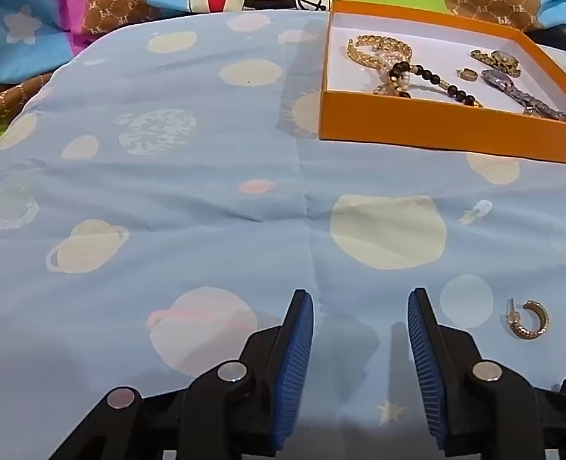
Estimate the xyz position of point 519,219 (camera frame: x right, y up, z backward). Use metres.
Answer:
(0.121, 0.004, -0.171)

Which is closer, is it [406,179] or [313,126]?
[406,179]

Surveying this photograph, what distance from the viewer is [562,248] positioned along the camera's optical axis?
15.8 cm

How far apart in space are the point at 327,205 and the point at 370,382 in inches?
3.44

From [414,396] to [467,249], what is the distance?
7.5 cm

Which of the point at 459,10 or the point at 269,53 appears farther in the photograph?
the point at 459,10

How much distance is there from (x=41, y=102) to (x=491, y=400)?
0.35 metres

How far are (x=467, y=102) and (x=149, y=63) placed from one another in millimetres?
264

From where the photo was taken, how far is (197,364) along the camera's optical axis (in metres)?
0.14

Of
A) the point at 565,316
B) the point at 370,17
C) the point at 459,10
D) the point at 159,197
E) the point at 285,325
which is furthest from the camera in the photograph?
the point at 459,10

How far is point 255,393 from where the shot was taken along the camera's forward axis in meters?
0.08

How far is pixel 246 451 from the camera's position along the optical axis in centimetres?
7.3

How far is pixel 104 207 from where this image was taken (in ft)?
0.62

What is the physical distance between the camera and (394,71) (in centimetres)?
23.3

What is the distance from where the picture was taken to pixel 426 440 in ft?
0.36

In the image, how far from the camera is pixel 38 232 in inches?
7.02

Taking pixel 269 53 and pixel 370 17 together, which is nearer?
pixel 269 53

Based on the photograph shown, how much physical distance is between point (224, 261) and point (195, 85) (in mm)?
161

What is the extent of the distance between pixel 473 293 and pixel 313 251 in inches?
2.84

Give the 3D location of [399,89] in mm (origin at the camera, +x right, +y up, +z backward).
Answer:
(74, 92, -229)

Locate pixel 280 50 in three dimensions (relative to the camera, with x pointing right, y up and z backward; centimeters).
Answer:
(-0.7, 15.2, -30.2)

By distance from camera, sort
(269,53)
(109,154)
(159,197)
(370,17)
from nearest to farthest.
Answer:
(159,197)
(109,154)
(269,53)
(370,17)

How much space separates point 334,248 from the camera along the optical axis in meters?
0.17
